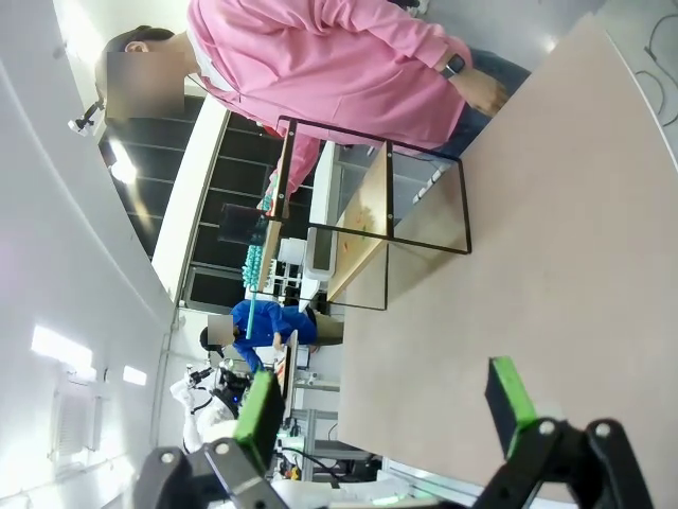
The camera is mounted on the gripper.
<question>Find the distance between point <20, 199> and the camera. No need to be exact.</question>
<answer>around 62in</answer>
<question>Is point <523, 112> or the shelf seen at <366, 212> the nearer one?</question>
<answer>point <523, 112></answer>
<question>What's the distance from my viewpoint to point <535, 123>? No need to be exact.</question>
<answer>around 19in</answer>
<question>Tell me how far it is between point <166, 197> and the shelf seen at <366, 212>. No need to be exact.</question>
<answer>around 193in</answer>
